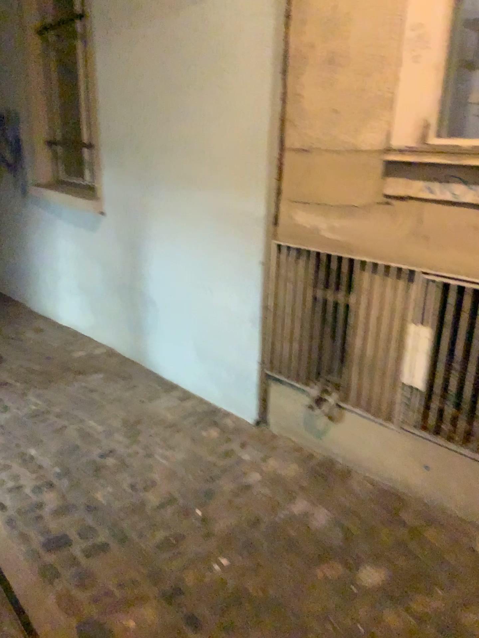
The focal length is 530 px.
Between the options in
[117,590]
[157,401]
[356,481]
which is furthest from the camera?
[157,401]

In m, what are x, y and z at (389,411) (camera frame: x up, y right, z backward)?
(-0.38, 0.57, -2.01)

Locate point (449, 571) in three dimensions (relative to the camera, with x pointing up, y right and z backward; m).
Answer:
(-0.80, 0.65, -1.64)

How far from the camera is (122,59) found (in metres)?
3.04

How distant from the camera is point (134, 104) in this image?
9.86ft

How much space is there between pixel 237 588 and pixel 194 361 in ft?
4.74

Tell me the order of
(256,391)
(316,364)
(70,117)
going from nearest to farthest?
(316,364), (256,391), (70,117)

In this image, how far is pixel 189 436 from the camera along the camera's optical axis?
2537mm

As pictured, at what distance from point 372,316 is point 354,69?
0.88 m

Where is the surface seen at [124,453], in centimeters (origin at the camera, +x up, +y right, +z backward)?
(-65, -52, -241)

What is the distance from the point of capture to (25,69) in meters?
4.34

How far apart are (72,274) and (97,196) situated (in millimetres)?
914

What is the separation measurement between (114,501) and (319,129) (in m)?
1.63

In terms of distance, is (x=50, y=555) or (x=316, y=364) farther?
(x=316, y=364)

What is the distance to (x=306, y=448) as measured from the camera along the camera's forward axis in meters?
2.33

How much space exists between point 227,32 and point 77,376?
2.18 meters

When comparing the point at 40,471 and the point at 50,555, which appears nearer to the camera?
the point at 50,555

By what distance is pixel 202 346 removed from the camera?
2.84 m

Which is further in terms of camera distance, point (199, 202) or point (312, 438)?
point (199, 202)

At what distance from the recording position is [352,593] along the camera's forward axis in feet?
5.18

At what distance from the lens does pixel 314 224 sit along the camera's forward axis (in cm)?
211

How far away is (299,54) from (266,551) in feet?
5.89

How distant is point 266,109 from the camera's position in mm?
2117
